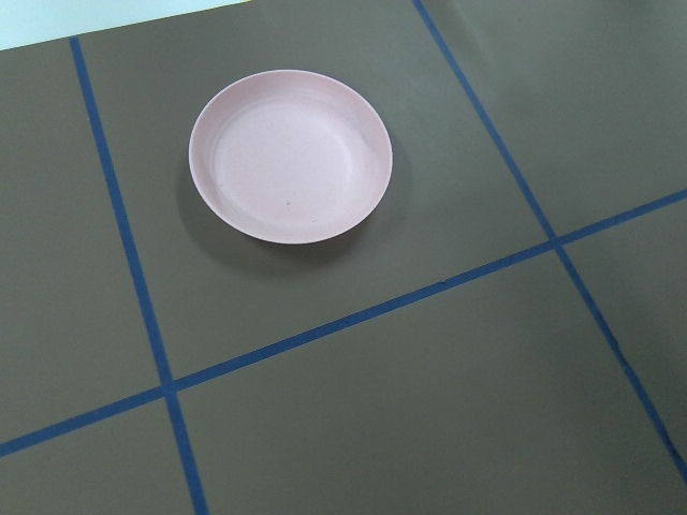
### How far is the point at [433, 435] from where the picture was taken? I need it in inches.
about 17.5 inches

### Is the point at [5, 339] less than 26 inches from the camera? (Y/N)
Y

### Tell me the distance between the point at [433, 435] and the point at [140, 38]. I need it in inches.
about 20.5 inches

